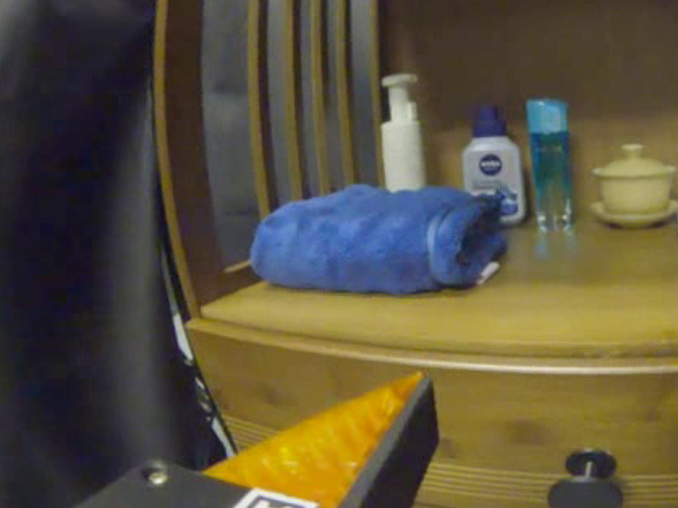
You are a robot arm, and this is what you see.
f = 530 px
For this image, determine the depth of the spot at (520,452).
around 26.1 centimetres
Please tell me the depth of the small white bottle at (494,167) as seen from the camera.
around 50.0 centimetres
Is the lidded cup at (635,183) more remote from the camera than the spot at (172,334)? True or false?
false
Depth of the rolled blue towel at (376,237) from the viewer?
around 34.9 centimetres
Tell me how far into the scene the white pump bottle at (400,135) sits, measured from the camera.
around 53.1 centimetres
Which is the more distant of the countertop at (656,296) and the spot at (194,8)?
the spot at (194,8)
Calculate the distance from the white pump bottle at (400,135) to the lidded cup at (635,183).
around 24.3 centimetres
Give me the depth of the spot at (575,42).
around 48.0 centimetres
